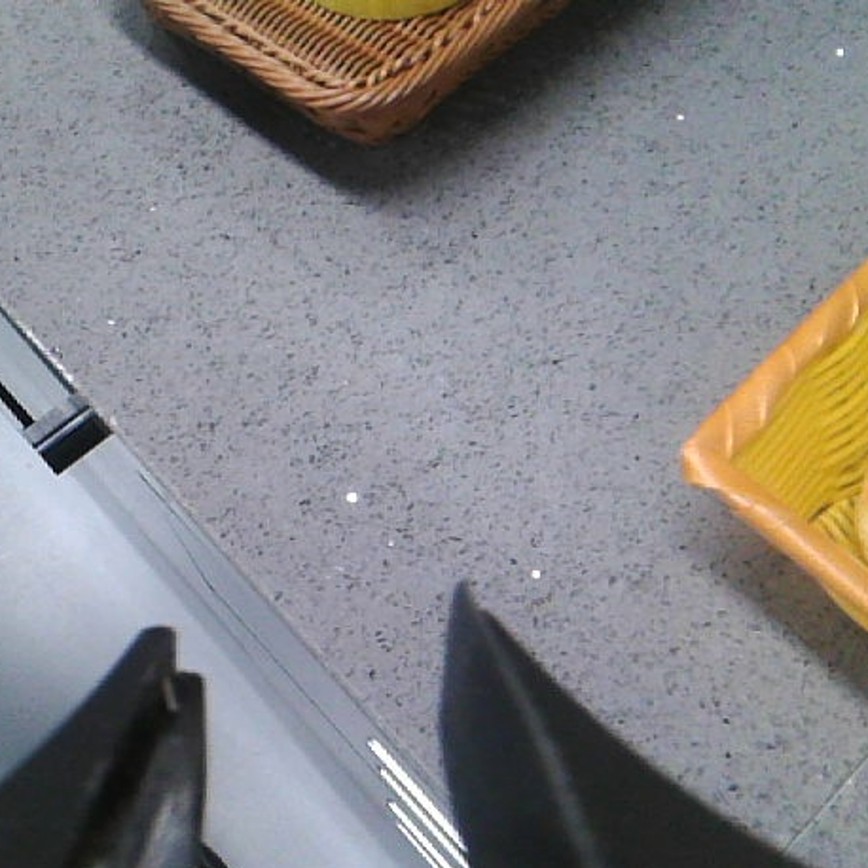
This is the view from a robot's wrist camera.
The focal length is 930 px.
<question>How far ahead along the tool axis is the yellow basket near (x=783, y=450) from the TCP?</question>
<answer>0.169 meters</answer>
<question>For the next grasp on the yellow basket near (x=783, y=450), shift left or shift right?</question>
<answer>Right</answer>
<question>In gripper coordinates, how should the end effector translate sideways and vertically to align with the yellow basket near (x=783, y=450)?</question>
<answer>Right: 0.143 meters and down: 0.034 meters</answer>
